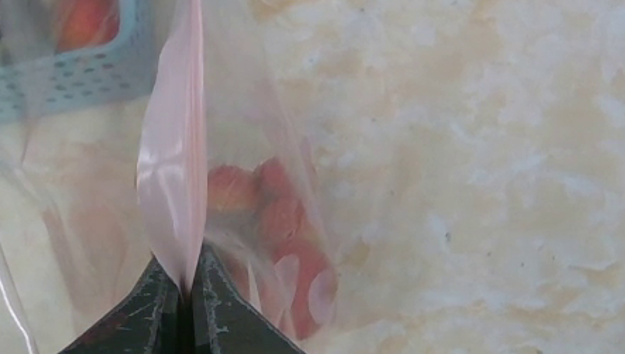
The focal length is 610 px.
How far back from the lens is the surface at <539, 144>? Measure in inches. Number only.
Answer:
16.7
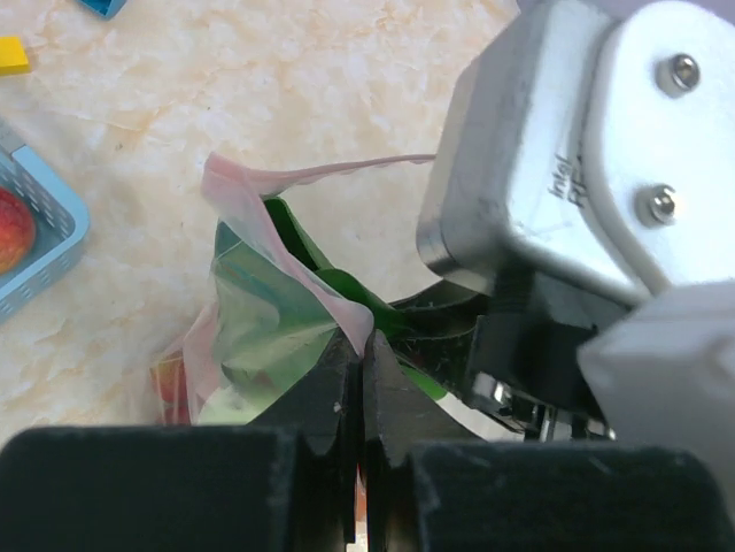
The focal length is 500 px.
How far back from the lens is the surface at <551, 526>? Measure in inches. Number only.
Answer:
1.2
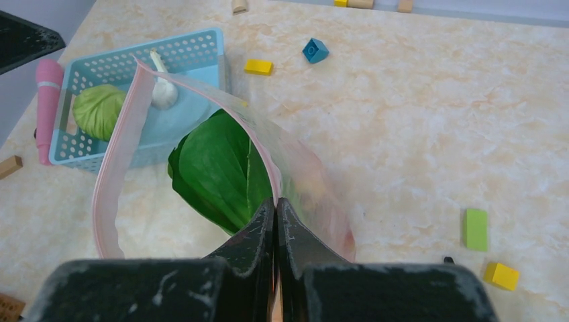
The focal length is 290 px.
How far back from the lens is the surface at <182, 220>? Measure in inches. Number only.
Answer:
18.7
